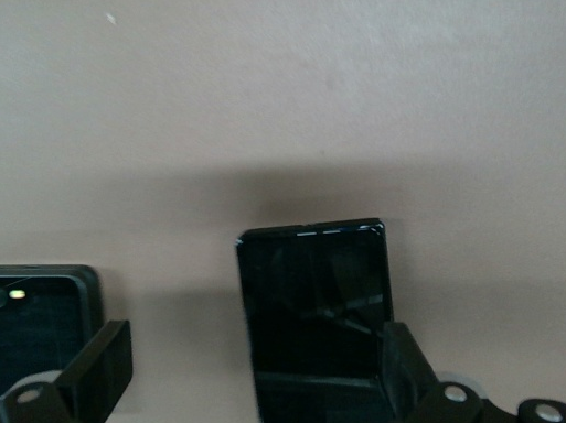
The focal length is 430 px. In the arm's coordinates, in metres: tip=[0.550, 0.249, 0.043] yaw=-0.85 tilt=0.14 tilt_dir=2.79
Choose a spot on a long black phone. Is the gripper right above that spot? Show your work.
Long black phone: pixel (314, 314)
Where the gripper would land: (273, 288)
Offset right in the image: about 0.019 m
Offset up in the image: about -0.013 m
Image right, in the arm's axes = (cos(yaw), sin(yaw)) = (cos(-0.85), sin(-0.85)) = (0.660, -0.751)
Image up, in the arm's axes = (-sin(yaw), cos(yaw)) = (0.751, 0.660)
Move = offset right * image right + offset up * image up = 0.019 * (0.660, -0.751) + (-0.013) * (0.751, 0.660) = (0.003, -0.023) m
Target = tip + move = (0.550, 0.249) + (0.003, -0.023) = (0.553, 0.226) m
Distance to move = sqrt(0.003^2 + (-0.023)^2) = 0.023 m
Lined up (within 0.02 m)? 0.023 >= 0.02, so no
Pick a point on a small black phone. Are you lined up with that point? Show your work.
Small black phone: pixel (25, 333)
Where the gripper would land: (273, 288)
Offset right in the image: about -0.127 m
Offset up in the image: about -0.027 m
Image right, in the arm's axes = (cos(yaw), sin(yaw)) = (cos(-0.85), sin(-0.85)) = (0.660, -0.751)
Image up, in the arm's axes = (-sin(yaw), cos(yaw)) = (0.751, 0.660)
Move = offset right * image right + offset up * image up = -0.127 * (0.660, -0.751) + (-0.027) * (0.751, 0.660) = (-0.104, 0.078) m
Target = tip + move = (0.550, 0.249) + (-0.104, 0.078) = (0.446, 0.327) m
Distance to move = sqrt((-0.104)^2 + 0.078^2) = 0.130 m
Lined up (within 0.02 m)? 0.130 >= 0.02, so no
